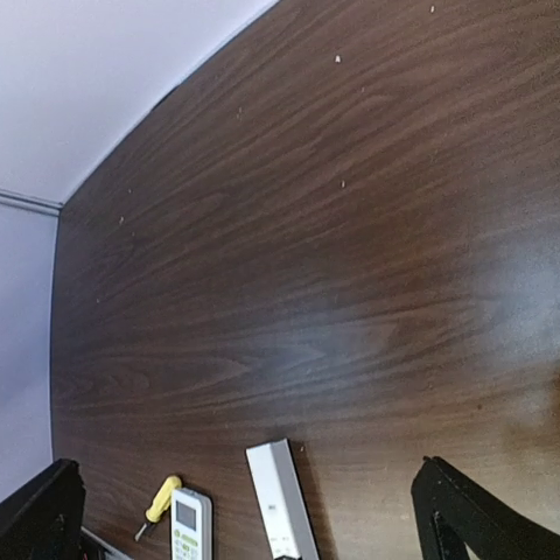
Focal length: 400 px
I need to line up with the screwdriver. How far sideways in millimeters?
left by 98

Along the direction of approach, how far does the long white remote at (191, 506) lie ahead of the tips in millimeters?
175

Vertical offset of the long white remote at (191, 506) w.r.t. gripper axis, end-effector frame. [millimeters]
down by 278

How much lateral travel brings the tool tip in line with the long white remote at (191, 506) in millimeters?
left by 55

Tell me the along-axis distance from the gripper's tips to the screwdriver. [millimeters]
203

